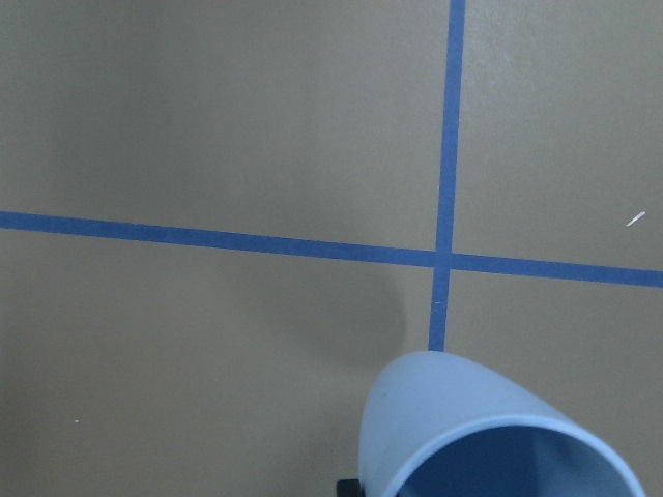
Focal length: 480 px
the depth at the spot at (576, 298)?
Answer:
296 mm
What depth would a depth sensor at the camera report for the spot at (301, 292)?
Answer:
290 mm
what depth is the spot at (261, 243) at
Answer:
290 mm
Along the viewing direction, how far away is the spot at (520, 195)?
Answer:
297 mm
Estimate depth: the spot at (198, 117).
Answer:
292 mm
